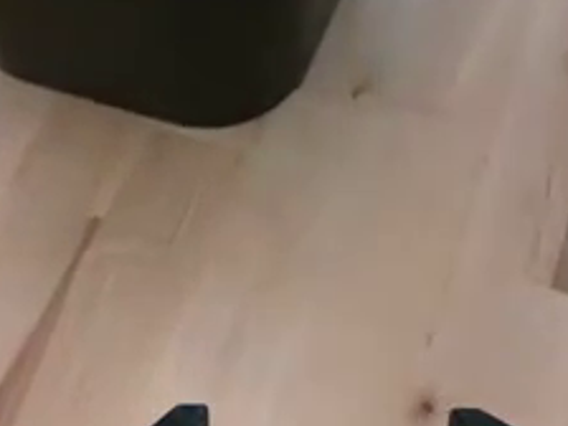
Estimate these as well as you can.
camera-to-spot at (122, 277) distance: 0.303 meters
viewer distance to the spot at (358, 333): 0.291 meters
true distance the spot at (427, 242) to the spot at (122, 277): 0.114 meters
